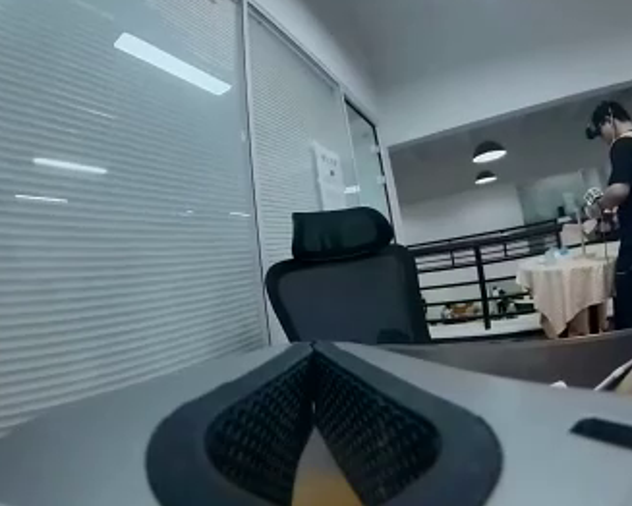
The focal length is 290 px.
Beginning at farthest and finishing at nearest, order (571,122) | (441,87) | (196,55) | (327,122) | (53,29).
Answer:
(571,122)
(441,87)
(327,122)
(196,55)
(53,29)

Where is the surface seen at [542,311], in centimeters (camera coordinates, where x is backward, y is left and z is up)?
(-165.9, -145.2, -43.7)

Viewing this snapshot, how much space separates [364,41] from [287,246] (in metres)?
3.01

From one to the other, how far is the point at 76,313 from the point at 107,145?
0.41m

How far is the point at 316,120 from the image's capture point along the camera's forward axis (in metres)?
1.59

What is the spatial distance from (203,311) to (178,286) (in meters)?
0.11

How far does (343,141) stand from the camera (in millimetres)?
1914

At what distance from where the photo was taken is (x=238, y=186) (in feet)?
3.29

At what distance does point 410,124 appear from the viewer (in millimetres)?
2798

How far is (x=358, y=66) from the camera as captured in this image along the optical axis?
2599 mm

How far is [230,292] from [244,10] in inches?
50.81

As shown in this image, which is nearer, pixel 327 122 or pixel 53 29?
pixel 53 29

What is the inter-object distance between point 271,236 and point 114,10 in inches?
37.45

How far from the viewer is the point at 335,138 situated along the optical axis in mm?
1797

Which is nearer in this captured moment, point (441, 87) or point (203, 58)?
point (203, 58)

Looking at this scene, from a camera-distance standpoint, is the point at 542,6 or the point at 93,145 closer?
the point at 93,145

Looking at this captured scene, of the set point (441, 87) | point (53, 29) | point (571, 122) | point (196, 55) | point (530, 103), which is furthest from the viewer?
point (571, 122)

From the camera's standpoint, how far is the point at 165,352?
0.71m

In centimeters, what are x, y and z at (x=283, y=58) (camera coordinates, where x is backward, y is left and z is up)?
(-136.5, 17.8, 106.6)

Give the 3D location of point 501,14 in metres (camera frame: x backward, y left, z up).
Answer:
(-2.117, -2.025, 2.397)

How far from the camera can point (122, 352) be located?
61.4cm

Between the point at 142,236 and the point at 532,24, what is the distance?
3742 millimetres

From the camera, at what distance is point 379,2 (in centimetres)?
226.0
